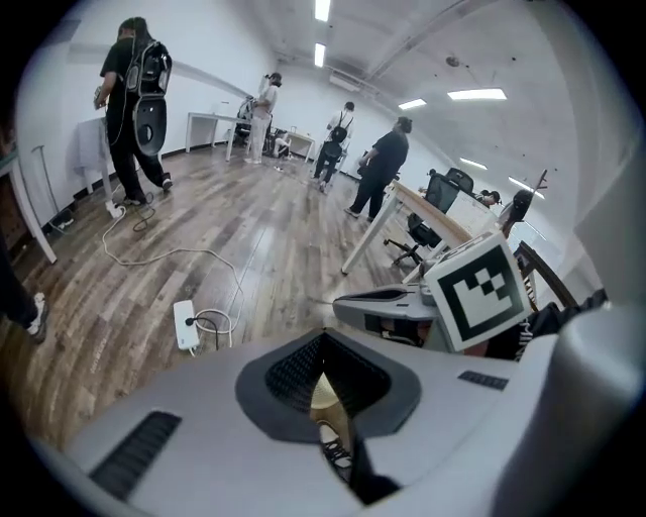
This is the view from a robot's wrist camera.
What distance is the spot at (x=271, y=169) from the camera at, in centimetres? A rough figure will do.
261
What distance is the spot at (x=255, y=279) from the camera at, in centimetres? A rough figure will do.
86
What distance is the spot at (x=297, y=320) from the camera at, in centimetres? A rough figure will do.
77
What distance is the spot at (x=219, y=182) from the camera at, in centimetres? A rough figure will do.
154
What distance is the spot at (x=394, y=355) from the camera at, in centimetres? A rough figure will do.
7
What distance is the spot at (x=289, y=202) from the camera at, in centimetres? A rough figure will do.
181
